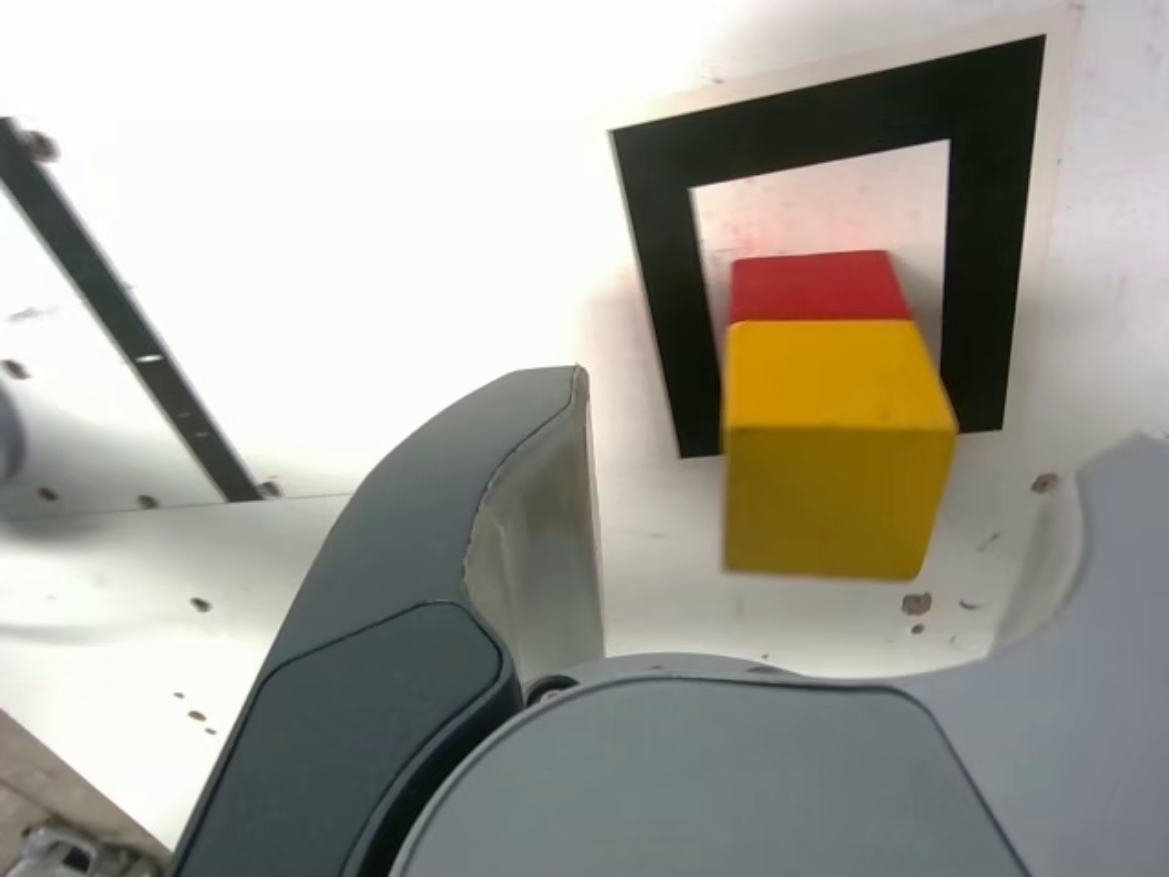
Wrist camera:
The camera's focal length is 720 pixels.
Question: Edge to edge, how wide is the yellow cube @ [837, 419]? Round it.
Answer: 4 cm

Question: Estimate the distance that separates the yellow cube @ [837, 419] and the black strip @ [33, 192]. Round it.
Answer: 25 cm

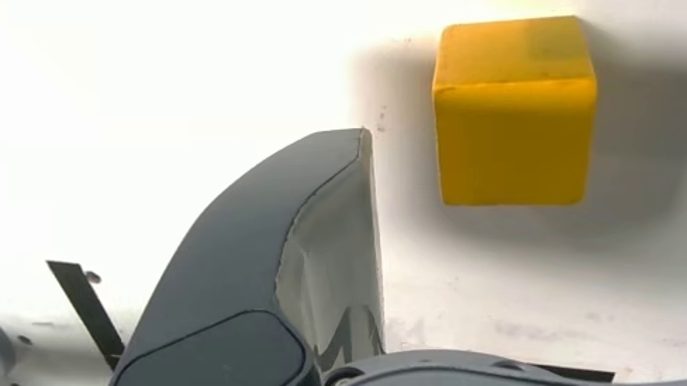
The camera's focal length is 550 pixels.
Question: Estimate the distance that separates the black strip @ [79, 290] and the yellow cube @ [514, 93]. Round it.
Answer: 26 cm

